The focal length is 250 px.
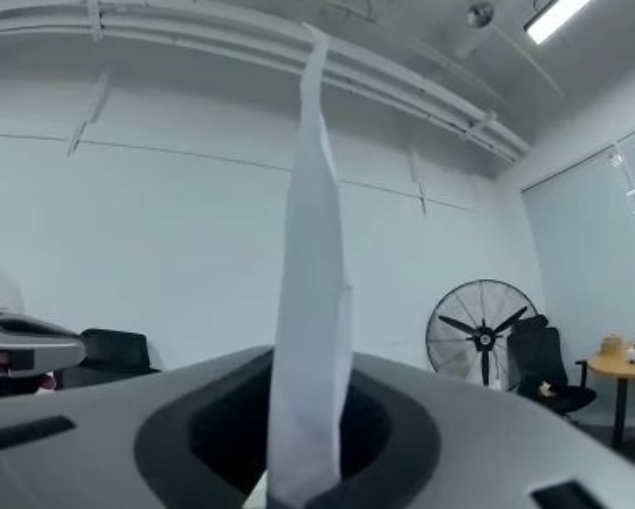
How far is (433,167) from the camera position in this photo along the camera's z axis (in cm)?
221.1

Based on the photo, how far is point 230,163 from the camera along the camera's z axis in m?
1.421

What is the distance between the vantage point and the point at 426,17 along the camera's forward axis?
1771mm

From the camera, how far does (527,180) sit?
7.310 ft

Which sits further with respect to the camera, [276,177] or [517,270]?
[517,270]

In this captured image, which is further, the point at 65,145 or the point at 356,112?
the point at 356,112

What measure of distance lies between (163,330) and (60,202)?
0.931m

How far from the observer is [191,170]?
4.314 feet

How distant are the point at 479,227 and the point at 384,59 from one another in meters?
1.813

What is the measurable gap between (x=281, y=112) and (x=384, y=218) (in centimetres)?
110.7

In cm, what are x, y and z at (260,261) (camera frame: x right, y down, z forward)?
(-31.8, 4.4, 137.3)

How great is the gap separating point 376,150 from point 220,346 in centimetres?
182.3

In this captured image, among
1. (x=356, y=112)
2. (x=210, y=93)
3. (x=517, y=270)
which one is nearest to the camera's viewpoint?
(x=210, y=93)

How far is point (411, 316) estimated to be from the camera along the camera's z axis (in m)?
1.705

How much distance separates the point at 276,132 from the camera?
5.299 feet

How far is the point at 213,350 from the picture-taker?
1.176 metres

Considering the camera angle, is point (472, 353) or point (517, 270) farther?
point (517, 270)

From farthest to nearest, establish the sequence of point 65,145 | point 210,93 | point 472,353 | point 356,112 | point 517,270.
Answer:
point 517,270 → point 356,112 → point 472,353 → point 210,93 → point 65,145

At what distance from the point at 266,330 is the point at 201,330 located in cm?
33.6

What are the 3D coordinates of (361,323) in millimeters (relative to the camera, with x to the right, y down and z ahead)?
(273, 427, 1539)

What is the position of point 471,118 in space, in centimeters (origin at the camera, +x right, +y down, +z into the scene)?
(140.6, -117.2, 188.8)

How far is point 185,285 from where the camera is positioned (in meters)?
1.185

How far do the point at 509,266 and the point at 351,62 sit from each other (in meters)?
2.515
